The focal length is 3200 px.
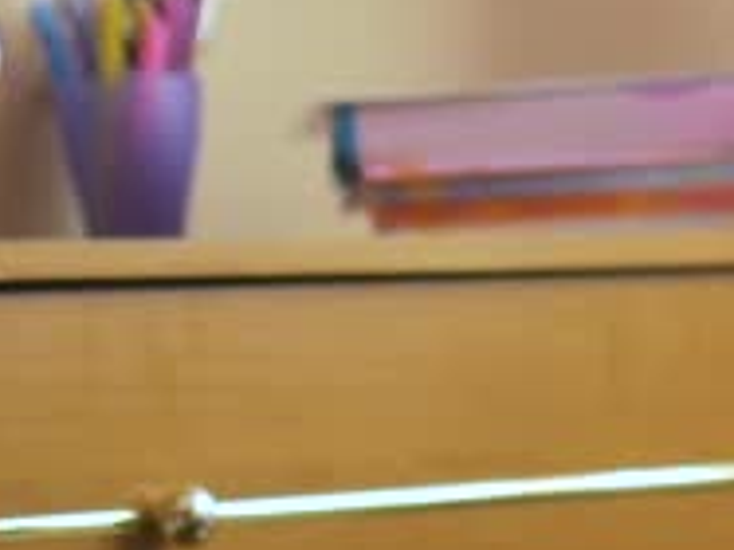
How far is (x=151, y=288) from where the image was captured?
5.42 feet

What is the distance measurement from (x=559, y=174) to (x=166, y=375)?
0.35 metres

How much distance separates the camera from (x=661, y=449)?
5.97 ft

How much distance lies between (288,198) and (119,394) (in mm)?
587

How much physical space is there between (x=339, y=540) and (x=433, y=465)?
3.1 inches

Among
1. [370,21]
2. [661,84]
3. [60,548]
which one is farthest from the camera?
[370,21]

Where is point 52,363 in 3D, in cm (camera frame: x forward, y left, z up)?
(161, 16, -4)

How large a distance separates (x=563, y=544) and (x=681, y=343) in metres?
0.15

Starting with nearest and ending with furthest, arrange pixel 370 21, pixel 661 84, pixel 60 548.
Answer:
pixel 60 548 → pixel 661 84 → pixel 370 21

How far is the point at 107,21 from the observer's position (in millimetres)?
1989

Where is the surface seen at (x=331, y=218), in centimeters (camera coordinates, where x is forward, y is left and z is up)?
(222, 2, 4)

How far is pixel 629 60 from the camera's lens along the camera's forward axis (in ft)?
7.83

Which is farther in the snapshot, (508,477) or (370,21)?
(370,21)

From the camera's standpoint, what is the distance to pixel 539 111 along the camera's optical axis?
1.90 meters

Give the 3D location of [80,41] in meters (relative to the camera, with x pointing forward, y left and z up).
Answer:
(2.01, 0.18, 0.15)

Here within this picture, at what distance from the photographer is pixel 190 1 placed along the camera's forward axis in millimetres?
1990

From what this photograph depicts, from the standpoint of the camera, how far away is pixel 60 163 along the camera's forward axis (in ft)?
6.91

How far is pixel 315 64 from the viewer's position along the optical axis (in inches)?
87.5

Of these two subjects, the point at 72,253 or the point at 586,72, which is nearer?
the point at 72,253

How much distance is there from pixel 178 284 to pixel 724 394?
362 mm

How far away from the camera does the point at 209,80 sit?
2.17 m

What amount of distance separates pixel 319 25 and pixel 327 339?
56 cm
